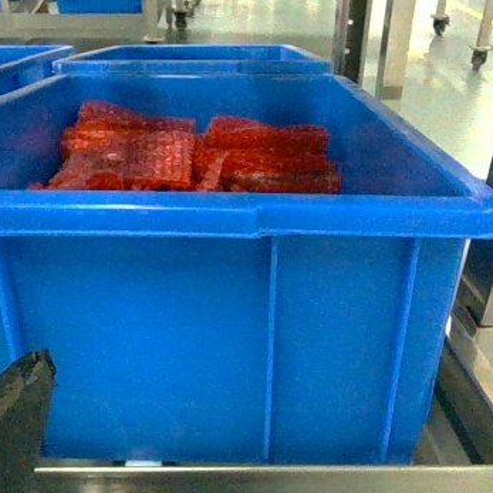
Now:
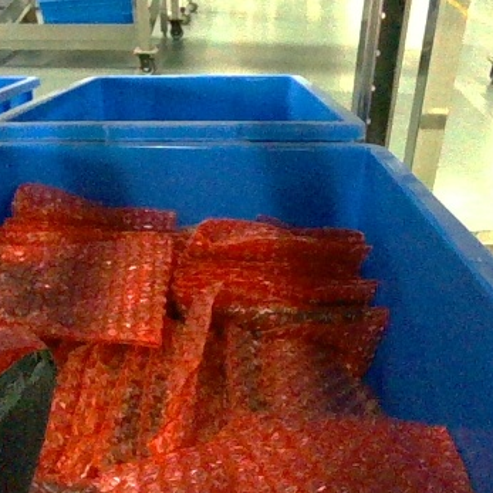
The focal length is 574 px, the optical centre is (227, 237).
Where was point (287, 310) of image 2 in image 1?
[272, 175]
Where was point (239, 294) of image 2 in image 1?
[240, 163]
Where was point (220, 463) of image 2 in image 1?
hidden
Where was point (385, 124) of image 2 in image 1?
[357, 78]
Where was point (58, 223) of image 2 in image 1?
[112, 126]
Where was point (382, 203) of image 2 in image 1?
[339, 108]
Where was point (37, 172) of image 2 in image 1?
[94, 95]
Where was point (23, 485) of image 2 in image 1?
on the gripper
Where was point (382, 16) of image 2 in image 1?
out of view
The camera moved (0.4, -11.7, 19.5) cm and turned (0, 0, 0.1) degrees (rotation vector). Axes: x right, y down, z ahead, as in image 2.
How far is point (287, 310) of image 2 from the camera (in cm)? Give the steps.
Match in image 1: (272, 175)
Lens distortion: small
Corrected for the turn = (272, 175) rotated by (0, 0, -0.1) degrees = (272, 175)
Disparity in y = 175 - 310 = -135 px
Pixels from centre = 175 - 237 = -62 px
Depth = (focal length * move down - pixels from centre * move ahead) / disparity = (574 * (-11.7) - (-62) * 19.5) / (-135) = (-6715.8 - (-1209)) / (-135) = -5506.8 / (-135) = 40.8 cm
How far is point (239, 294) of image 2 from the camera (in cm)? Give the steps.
Match in image 1: (240, 163)
Lens distortion: small
Corrected for the turn = (240, 163) rotated by (0, 0, -0.1) degrees = (240, 163)
Disparity in y = 163 - 294 = -131 px
Pixels from centre = 163 - 237 = -74 px
Depth = (focal length * move down - pixels from centre * move ahead) / disparity = (574 * (-11.7) - (-74) * 19.5) / (-131) = (-6715.8 - (-1443)) / (-131) = -5272.8 / (-131) = 40.3 cm
